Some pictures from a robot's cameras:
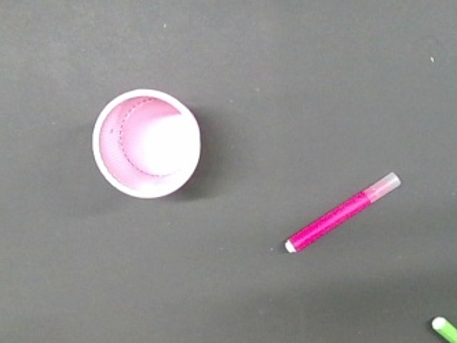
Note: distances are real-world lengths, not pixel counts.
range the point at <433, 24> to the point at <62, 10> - 35.9cm
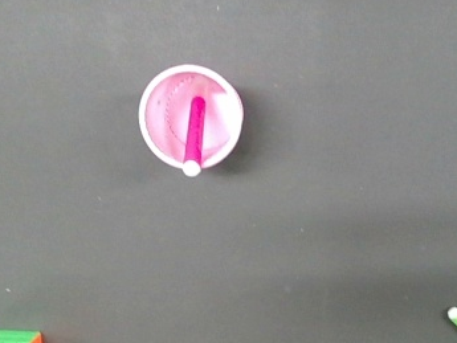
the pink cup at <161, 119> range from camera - 52.0cm
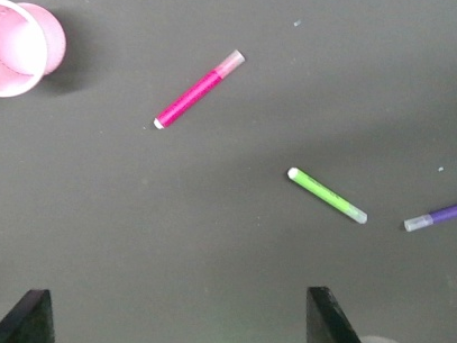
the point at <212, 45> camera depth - 50.7cm
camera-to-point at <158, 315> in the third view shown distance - 63.1cm
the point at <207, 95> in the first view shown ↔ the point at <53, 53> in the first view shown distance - 15.7cm
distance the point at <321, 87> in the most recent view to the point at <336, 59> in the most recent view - 3.8cm
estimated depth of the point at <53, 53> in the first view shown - 53.5cm
